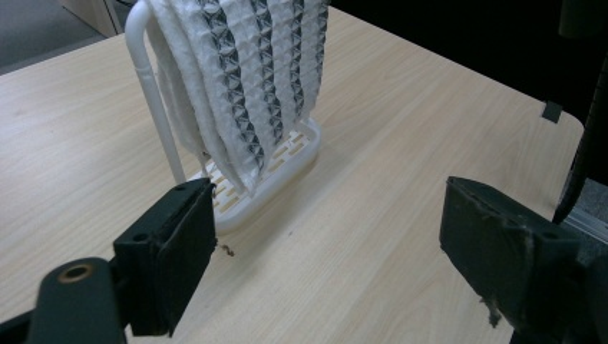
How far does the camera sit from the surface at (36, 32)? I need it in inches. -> about 60.7 in
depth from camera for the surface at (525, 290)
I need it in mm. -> about 64 mm
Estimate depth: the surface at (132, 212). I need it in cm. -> about 28.2 cm
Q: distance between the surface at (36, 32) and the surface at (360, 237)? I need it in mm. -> about 2018 mm
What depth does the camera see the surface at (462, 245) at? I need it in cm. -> about 8.4 cm
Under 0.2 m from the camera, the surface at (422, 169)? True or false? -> false
